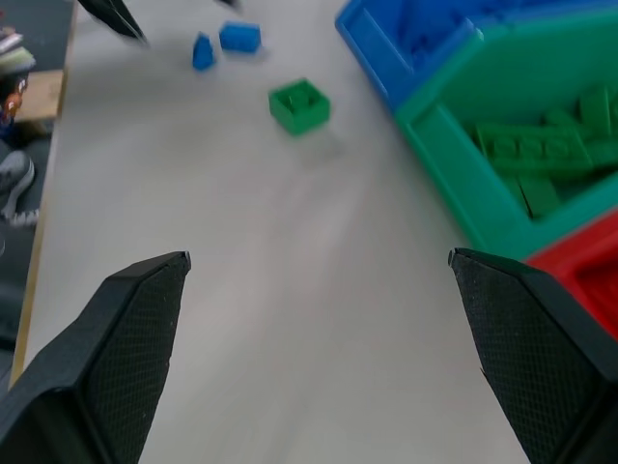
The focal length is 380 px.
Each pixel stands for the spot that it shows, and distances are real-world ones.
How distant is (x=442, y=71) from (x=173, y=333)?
199 mm

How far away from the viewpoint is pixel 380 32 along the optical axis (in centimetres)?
26.2

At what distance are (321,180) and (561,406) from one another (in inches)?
7.82

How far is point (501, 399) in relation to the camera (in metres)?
0.08

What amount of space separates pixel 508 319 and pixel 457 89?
178mm

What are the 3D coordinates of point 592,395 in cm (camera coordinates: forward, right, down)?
(5.6, 4.2, 2.4)

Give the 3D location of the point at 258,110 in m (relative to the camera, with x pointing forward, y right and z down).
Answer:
(0.285, -0.034, -0.089)

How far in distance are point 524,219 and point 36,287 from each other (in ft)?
0.81

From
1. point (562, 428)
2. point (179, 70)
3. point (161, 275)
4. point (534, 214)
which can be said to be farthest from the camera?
point (179, 70)

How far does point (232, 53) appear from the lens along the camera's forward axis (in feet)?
1.06

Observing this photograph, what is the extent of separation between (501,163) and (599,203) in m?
0.07

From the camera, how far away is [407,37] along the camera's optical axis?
0.30 metres

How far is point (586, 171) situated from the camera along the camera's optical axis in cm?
22.7

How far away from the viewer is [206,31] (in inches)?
13.49

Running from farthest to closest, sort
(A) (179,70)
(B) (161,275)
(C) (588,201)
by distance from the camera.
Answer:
(A) (179,70)
(C) (588,201)
(B) (161,275)

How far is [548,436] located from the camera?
0.06m

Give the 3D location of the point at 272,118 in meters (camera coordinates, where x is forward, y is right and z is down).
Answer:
(0.280, -0.023, -0.082)

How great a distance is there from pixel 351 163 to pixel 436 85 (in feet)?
0.23

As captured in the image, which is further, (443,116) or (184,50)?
(184,50)

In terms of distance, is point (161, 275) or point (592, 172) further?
point (592, 172)

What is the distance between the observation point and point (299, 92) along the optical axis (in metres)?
0.27

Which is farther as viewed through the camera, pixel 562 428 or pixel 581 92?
pixel 581 92

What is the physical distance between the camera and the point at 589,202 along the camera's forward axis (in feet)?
0.51
